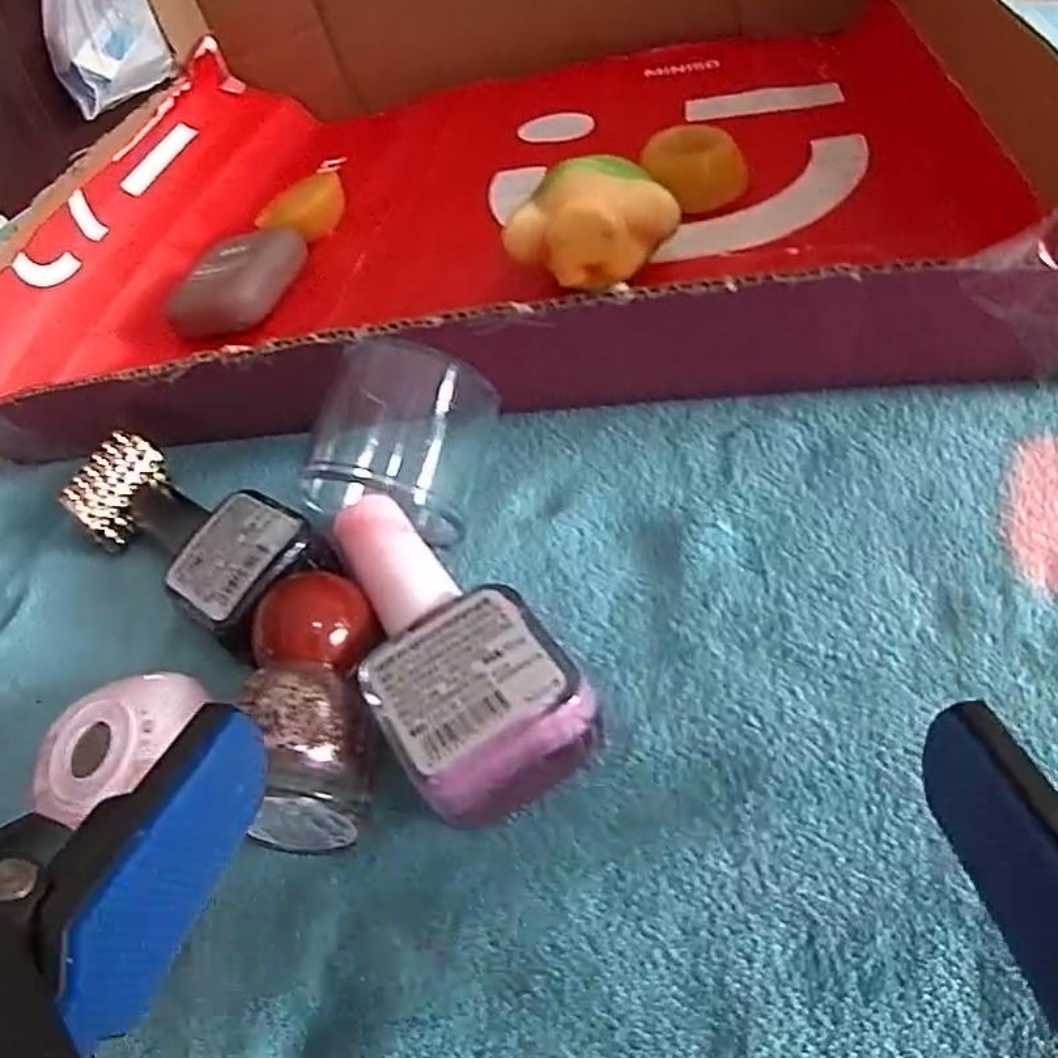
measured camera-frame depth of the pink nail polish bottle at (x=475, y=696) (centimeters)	13
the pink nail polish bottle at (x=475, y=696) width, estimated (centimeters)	3
